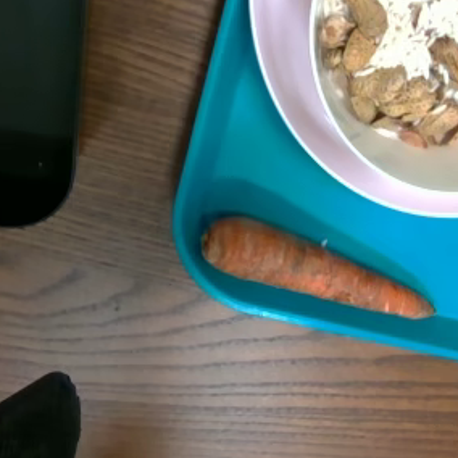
1. How wide do my fingers need to spread to hold the carrot seen at (252, 252) in inches? Format: JSON
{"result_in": 0.9}
2. How much distance separates the camera from the carrot seen at (252, 252) in inches? Format: JSON
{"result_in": 9.0}
